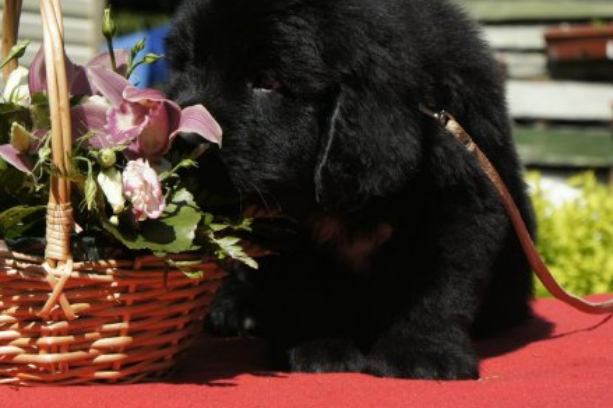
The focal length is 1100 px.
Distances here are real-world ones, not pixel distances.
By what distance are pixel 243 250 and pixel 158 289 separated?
278mm

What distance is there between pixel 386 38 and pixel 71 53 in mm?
5169

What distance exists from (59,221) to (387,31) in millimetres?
814

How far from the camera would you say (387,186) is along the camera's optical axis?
227 cm

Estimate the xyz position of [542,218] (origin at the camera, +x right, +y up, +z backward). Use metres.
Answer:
(0.98, -0.06, -4.64)

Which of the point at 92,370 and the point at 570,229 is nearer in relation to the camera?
the point at 92,370

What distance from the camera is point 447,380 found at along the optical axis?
2.37 metres

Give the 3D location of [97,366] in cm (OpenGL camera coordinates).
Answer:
(-42, -32, -219)

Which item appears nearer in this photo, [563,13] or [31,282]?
[31,282]

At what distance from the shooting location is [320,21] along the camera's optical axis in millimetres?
2266

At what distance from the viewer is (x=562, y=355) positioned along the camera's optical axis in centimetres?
279

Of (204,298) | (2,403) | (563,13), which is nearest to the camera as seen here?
(2,403)

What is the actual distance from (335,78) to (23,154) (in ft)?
2.12

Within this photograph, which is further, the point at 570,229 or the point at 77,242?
the point at 570,229

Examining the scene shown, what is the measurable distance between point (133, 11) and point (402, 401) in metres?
15.9

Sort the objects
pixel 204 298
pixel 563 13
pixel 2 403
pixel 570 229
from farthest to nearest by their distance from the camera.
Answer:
pixel 563 13, pixel 570 229, pixel 204 298, pixel 2 403

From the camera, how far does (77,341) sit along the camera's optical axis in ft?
6.97

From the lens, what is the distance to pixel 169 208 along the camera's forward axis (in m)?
2.14

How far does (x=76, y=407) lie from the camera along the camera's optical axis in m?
1.98

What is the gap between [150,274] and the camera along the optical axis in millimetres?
2132

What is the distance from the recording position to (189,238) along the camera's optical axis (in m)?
2.08

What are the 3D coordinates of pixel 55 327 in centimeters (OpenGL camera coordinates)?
(-48, -23, -208)

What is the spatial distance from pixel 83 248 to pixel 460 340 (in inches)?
34.5
